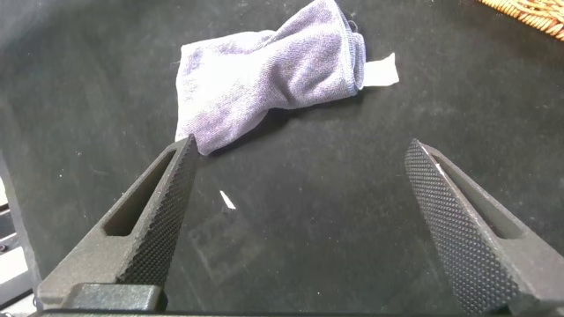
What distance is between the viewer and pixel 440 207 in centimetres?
9.7

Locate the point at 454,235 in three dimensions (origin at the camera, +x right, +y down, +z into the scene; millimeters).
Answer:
(54, 23, 89)

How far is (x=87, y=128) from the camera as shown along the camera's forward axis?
12.32 inches

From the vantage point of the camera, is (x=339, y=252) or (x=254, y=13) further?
(x=254, y=13)

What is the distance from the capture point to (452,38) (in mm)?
237

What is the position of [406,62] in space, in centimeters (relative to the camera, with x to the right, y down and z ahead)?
(10.7, -8.3, 24.0)

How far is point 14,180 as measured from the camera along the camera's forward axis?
0.317 m

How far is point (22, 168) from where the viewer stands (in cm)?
32.0

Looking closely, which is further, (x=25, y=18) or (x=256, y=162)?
(x=25, y=18)

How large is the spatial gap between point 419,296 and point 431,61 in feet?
0.594

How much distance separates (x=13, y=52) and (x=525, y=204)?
0.603 metres

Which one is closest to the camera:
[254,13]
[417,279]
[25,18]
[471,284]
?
[471,284]

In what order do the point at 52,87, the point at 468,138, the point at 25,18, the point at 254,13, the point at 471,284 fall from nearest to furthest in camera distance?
the point at 471,284
the point at 468,138
the point at 254,13
the point at 52,87
the point at 25,18

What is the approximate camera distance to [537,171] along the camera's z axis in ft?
0.616

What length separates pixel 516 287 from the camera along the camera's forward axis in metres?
0.064

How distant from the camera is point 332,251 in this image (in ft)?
0.679

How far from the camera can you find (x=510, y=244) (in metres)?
0.073

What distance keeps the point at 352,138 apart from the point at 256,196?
0.092 metres

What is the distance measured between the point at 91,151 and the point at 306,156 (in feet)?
0.756

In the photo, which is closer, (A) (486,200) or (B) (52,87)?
(A) (486,200)

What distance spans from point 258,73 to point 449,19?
6.76 inches

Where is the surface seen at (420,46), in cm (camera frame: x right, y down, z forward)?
(12.0, -9.8, 24.2)

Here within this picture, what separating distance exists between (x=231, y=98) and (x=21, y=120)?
0.298m
